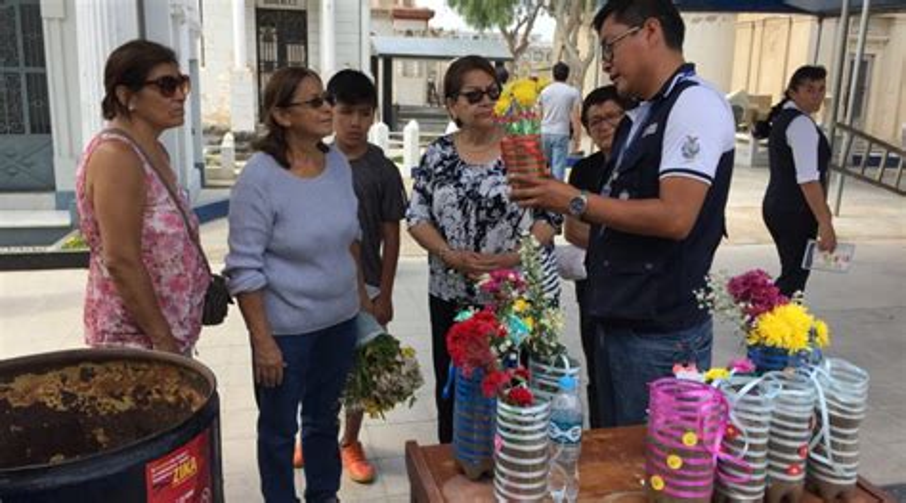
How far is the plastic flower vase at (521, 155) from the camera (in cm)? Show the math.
Edges: (501, 155), (544, 155)
Real size: about 10.6 cm
Apparent size = 544 - 501 = 43 px
Focal length: about 750 px
Distance = focal length * real size / apparent size = 750 * 10.6 / 43 = 184.9 cm
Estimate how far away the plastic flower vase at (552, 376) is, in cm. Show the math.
Edges: (530, 377), (579, 377)
Real size: about 11.2 cm
Apparent size = 579 - 530 = 49 px
Distance = focal length * real size / apparent size = 750 * 11.2 / 49 = 171.4 cm
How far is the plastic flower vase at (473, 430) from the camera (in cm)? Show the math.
Edges: (473, 372), (475, 479)
Real size: about 24.9 cm
Apparent size = sqrt((475 - 473)^2 + (479 - 372)^2) = 107 px
Distance = focal length * real size / apparent size = 750 * 24.9 / 107 = 174.5 cm
